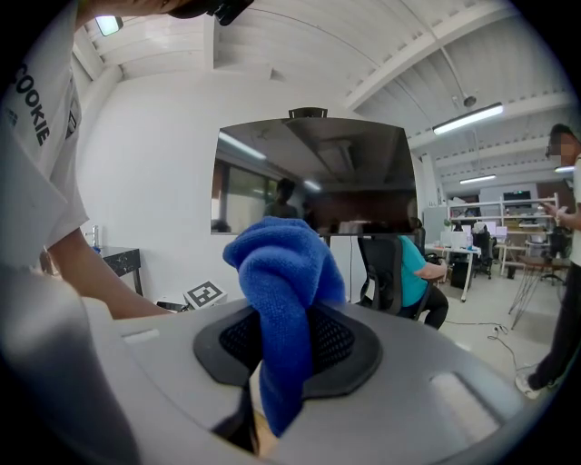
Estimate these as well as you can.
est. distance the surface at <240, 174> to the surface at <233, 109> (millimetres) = 1052
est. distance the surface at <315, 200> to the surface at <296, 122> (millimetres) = 505
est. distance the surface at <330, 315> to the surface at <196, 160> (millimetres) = 1448
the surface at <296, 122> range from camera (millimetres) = 704
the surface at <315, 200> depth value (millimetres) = 700
